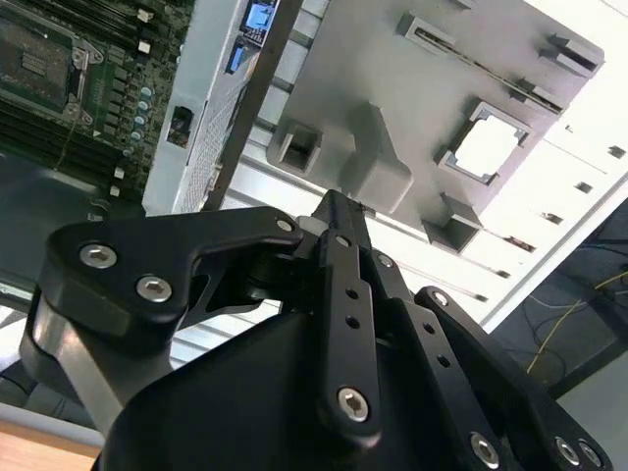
The camera sees the point at <508, 271> at a depth of 0.43 m.
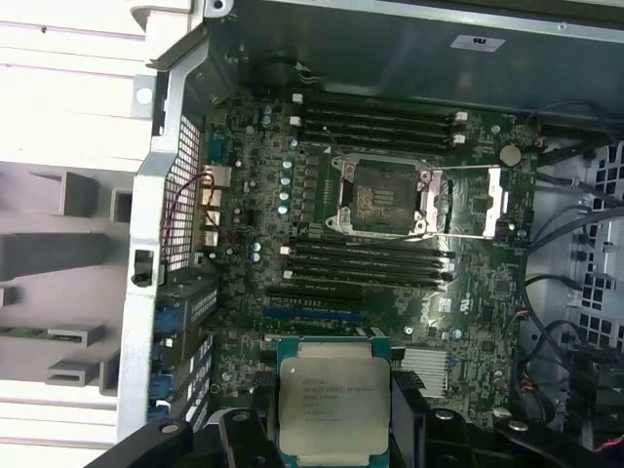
The camera sees the point at <5, 197> at a depth of 0.36 m.
